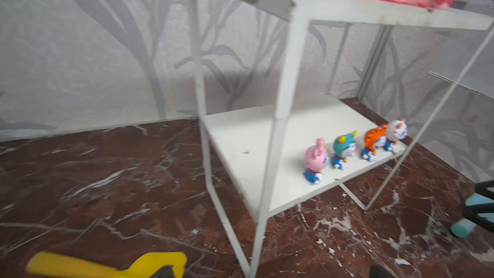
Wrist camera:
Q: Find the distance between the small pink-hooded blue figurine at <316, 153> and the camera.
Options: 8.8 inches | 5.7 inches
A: 8.8 inches
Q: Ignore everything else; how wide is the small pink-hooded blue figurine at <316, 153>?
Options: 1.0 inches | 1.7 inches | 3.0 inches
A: 1.0 inches
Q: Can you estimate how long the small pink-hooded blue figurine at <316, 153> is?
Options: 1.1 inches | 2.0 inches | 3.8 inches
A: 2.0 inches
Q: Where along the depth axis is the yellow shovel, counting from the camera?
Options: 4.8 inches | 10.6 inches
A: 10.6 inches
